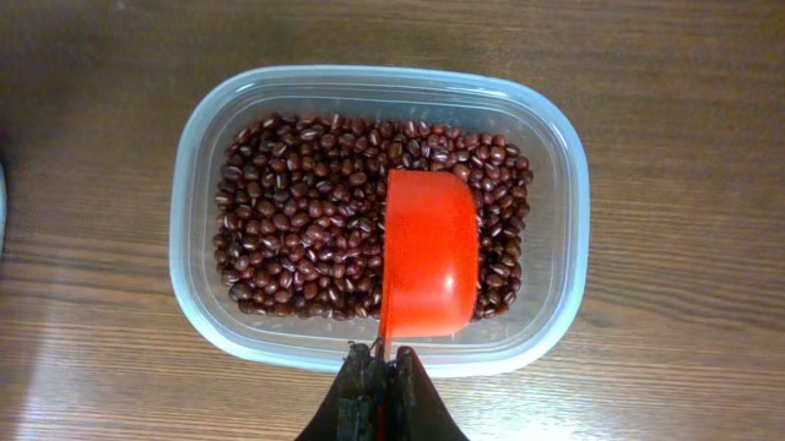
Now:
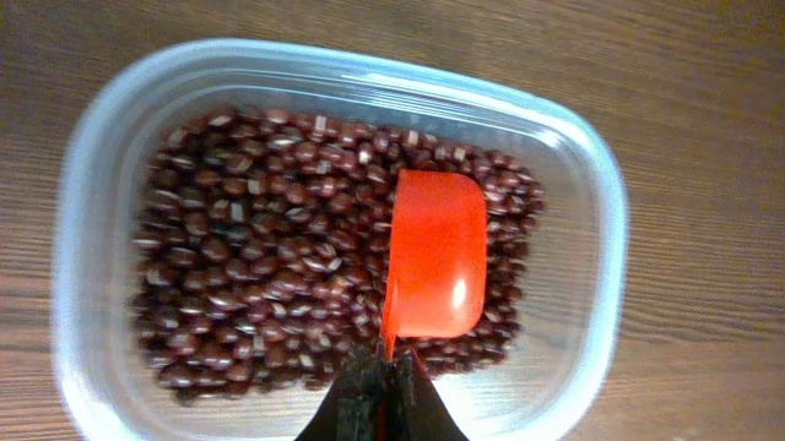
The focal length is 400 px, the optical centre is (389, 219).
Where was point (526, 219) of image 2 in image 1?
[516, 188]
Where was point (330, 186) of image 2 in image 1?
[348, 166]
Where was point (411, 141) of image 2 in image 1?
[410, 128]
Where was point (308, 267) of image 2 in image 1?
[332, 223]
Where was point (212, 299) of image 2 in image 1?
[264, 241]
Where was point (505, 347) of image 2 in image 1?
[507, 299]
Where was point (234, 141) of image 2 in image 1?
[278, 136]
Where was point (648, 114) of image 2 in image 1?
[681, 92]
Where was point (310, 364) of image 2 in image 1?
[337, 299]
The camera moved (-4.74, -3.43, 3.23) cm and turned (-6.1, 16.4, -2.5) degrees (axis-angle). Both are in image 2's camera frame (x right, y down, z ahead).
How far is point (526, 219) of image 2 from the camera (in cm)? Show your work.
In image 1: (516, 188)
Lens distortion: small
With the camera's turn undone = (516, 188) rotated by (6.1, -16.4, 2.5) degrees = (400, 150)
Parallax in x = 400 − 526 = -126 px
Pixels from centre = 400 − 389 = 11 px
Depth = (focal length × move right − pixels from centre × move ahead) ÷ parallax = (400 × (-4.74) − 11 × 3.23) ÷ (-126) = (-1896 − 35.53) ÷ (-126) = -1931.53 ÷ (-126) = 15.3 cm
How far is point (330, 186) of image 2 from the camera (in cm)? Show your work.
In image 1: (348, 166)
Lens distortion: small
With the camera's turn undone = (348, 166) rotated by (6.1, -16.4, 2.5) degrees = (227, 111)
Parallax in x = 227 − 330 = -103 px
Pixels from centre = 227 − 389 = -162 px
Depth = (focal length × move right − pixels from centre × move ahead) ÷ parallax = (400 × (-4.74) − (-162) × 3.23) ÷ (-103) = (-1896 − (-523.26)) ÷ (-103) = -1372.74 ÷ (-103) = 13.3 cm
